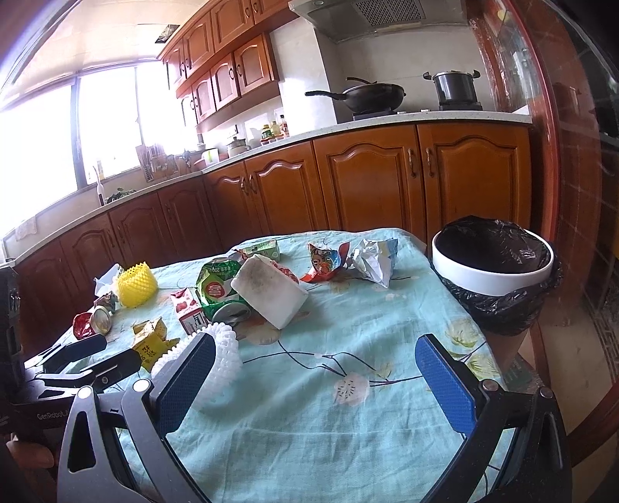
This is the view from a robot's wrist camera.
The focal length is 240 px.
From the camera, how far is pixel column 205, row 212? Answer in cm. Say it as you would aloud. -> One hundred fifty-five centimetres.
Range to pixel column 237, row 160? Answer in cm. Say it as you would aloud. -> One hundred twenty-four centimetres.
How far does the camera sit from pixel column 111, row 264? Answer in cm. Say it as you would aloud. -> One hundred one centimetres.
